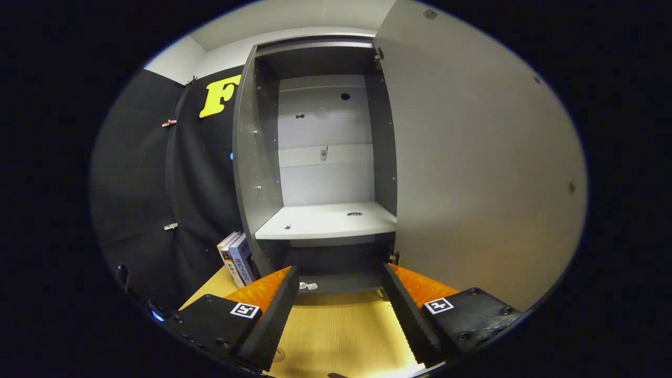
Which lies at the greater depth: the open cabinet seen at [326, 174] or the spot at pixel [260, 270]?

The open cabinet seen at [326, 174]

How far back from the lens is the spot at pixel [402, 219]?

351 mm

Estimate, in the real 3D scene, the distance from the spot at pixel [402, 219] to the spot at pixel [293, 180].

375 mm

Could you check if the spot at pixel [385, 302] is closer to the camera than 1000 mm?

Yes

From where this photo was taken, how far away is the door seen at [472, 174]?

163 mm

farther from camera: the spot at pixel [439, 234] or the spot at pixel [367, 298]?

The spot at pixel [367, 298]

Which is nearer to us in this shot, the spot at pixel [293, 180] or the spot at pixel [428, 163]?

The spot at pixel [428, 163]

